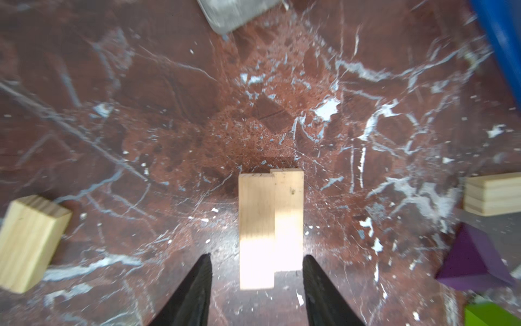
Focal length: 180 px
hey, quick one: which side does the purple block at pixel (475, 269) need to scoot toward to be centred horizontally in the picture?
left
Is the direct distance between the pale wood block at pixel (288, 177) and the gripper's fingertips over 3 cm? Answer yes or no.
Yes
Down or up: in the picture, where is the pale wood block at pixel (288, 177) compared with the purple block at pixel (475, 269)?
up
